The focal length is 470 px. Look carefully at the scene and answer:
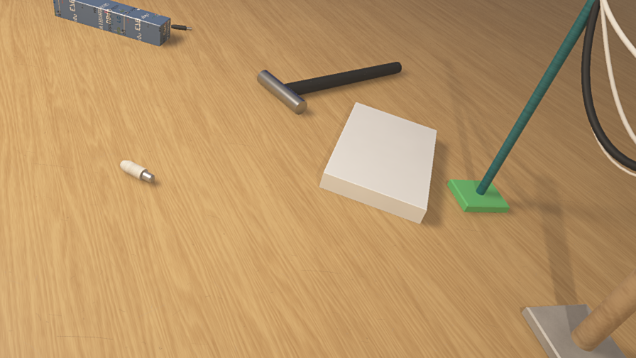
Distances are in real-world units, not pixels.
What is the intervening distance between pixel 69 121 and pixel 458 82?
80.6 cm

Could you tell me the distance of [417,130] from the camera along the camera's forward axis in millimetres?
801

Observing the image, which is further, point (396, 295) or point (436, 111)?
point (436, 111)

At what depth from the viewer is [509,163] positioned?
84.6 centimetres

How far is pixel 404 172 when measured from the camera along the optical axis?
692 millimetres

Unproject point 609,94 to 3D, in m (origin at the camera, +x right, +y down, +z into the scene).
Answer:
(0.781, -0.227, 1.262)

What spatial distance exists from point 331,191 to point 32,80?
473mm

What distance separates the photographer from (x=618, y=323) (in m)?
0.496

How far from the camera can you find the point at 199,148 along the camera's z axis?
66.7 centimetres

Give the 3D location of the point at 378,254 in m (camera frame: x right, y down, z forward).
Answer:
(0.076, 0.095, 0.590)

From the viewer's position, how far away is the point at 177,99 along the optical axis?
752 millimetres

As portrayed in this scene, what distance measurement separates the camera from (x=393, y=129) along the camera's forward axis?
2.569 feet

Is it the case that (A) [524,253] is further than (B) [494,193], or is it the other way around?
(B) [494,193]

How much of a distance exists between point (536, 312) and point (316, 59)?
2.140 ft

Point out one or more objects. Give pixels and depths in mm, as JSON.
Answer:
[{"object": "hammer", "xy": [320, 83], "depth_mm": 865}, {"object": "box", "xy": [116, 19], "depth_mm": 852}, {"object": "plug", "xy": [137, 171], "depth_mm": 582}]

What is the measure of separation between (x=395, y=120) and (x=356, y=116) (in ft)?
0.236

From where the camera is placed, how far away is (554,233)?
0.714 meters

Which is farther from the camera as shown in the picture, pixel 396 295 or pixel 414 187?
pixel 414 187
